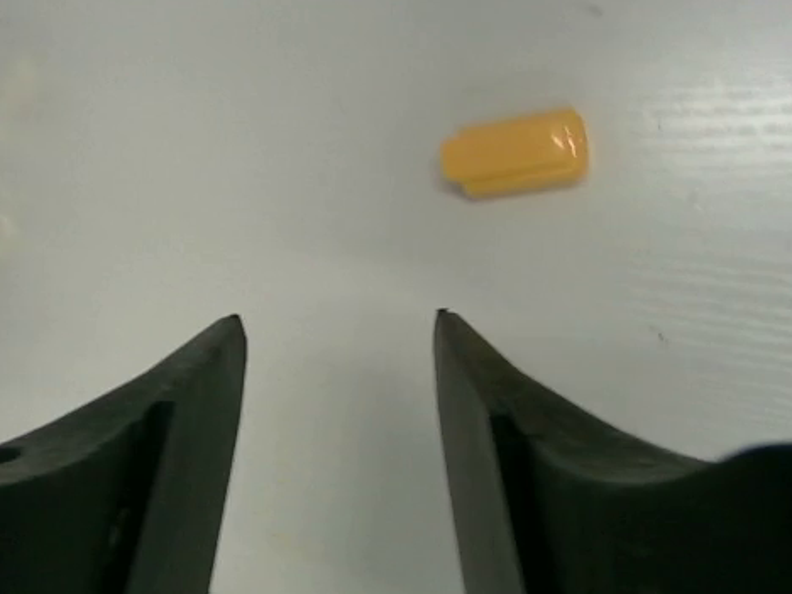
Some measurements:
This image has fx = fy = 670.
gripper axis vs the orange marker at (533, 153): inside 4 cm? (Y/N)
N
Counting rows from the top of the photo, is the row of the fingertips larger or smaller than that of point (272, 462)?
smaller
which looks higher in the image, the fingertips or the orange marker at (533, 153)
the orange marker at (533, 153)
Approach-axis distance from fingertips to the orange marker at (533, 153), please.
7.6 cm
